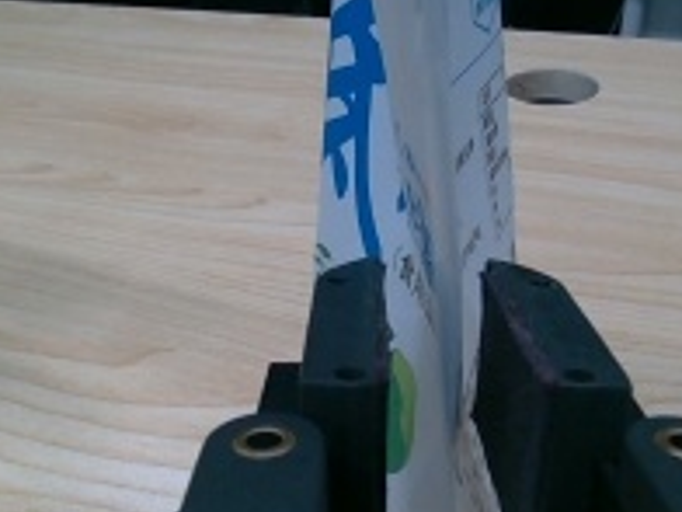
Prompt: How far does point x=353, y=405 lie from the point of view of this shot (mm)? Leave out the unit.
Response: 73

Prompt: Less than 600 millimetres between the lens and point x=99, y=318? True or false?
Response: True

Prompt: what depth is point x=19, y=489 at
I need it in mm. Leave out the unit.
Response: 205

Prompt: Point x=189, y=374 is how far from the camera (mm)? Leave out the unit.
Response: 238

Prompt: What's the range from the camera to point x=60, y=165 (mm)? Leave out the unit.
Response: 373

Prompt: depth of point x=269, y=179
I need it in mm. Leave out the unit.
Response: 342

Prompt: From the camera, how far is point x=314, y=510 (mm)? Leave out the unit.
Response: 60

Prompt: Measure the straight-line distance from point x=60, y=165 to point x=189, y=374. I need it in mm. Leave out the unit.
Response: 180

